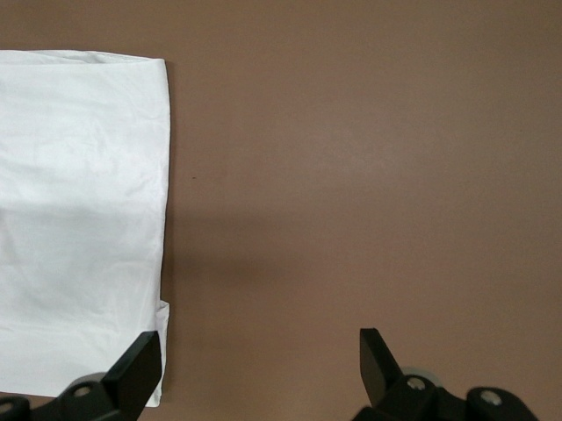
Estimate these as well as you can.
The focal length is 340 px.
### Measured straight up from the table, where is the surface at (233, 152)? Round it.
0 inches

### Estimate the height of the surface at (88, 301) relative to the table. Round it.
1 inch

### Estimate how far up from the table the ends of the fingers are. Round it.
16 inches

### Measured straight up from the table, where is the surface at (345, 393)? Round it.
0 inches

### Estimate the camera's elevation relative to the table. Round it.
22 inches

